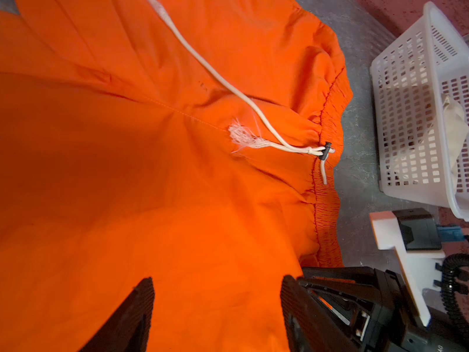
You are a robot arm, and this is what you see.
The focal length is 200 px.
Q: Okay so which is closer to the fingers, the orange cloth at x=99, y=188 or the white drawstring?
A: the orange cloth
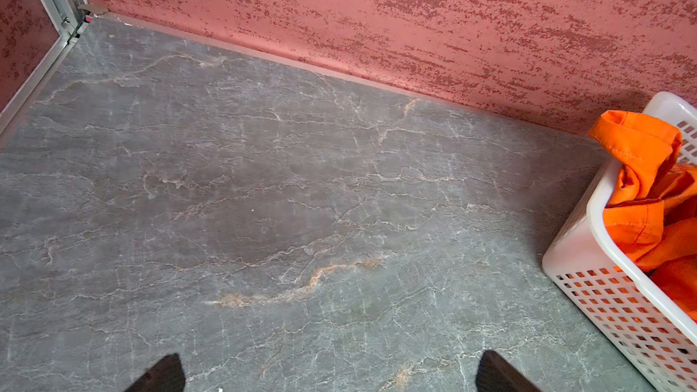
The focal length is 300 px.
Q: Okay so which is closer to the fingers, the white perforated basket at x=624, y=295 or the orange cloth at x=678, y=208?
A: the white perforated basket
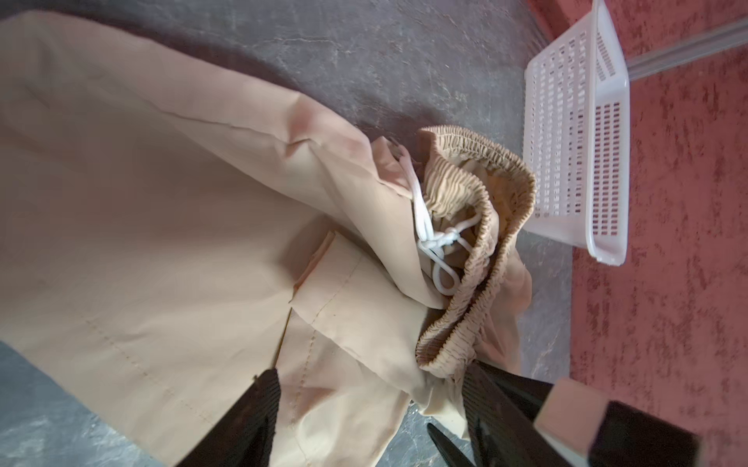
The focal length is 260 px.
Q: Okay so which is closer to the fingers, the white perforated plastic basket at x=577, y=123 or the cloth at x=183, y=179?
A: the cloth
